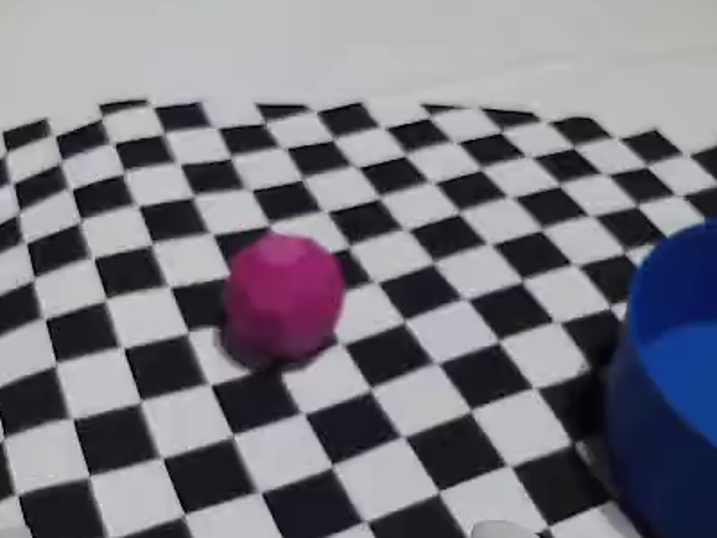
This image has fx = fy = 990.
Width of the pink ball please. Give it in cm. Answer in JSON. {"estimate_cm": 3.1}
